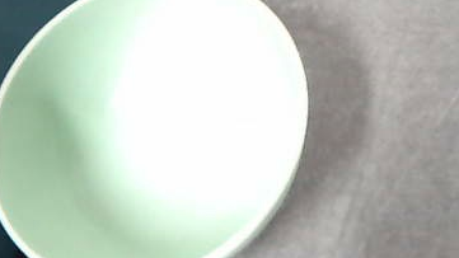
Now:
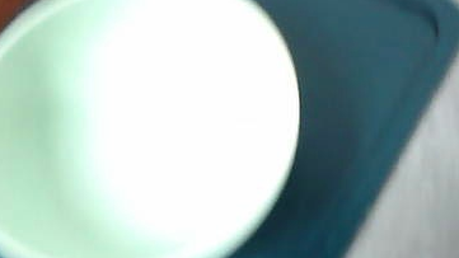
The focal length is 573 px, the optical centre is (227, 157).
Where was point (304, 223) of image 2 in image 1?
hidden
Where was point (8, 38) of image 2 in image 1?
out of view
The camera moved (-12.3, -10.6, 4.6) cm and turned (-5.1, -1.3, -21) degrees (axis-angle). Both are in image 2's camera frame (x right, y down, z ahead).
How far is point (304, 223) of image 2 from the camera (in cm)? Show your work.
Match in image 1: hidden, so can't triangulate
Depth by eye ≈ 25.4 cm
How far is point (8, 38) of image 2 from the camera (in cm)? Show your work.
Match in image 1: out of view, so can't triangulate
Depth by eye ≈ 23.7 cm
